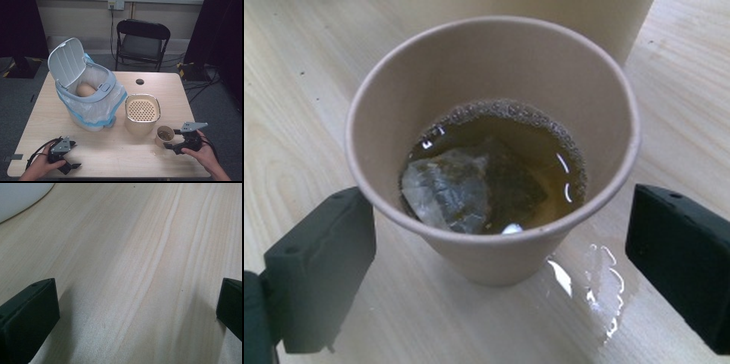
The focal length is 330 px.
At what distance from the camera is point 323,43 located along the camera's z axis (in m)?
0.24

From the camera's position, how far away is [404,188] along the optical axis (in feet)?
0.35

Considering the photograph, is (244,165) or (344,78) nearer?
(244,165)

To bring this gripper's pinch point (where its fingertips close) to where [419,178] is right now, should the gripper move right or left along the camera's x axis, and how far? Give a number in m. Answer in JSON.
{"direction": "left", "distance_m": 0.026}

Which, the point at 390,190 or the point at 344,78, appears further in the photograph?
the point at 344,78

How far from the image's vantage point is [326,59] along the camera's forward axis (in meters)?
0.23

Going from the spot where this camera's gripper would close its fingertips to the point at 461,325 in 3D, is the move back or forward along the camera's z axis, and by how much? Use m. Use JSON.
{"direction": "forward", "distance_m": 0.022}

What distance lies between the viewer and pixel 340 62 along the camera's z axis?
8.78 inches

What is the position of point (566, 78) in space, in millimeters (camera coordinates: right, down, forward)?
(25, -33, 105)

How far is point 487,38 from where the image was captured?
0.348 ft

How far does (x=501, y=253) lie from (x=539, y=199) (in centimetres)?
4.2

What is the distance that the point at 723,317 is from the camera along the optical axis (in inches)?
2.70

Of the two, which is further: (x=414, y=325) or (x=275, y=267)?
(x=414, y=325)

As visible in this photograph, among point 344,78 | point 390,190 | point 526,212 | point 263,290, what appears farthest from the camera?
point 344,78

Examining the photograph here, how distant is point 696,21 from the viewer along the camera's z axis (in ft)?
0.71

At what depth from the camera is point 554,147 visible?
114 millimetres

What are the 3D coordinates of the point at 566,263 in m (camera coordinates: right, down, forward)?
(0.034, 0.035, 0.145)

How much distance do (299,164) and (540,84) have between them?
0.470 feet

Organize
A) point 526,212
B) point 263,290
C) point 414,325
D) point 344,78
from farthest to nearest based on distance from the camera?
1. point 344,78
2. point 414,325
3. point 526,212
4. point 263,290

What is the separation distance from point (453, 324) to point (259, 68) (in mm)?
223

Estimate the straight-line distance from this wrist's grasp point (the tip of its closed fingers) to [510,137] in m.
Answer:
0.03

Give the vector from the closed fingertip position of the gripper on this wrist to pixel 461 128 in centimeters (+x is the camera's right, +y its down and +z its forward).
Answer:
(-1.3, -2.6, 1.0)

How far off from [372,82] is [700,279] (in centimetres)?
9.6

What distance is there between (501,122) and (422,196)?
0.04 metres

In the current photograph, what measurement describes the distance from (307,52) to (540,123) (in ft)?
0.66

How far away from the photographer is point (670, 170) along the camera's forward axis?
164 mm

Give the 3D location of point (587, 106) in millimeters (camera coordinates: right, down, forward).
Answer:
(31, -23, 103)
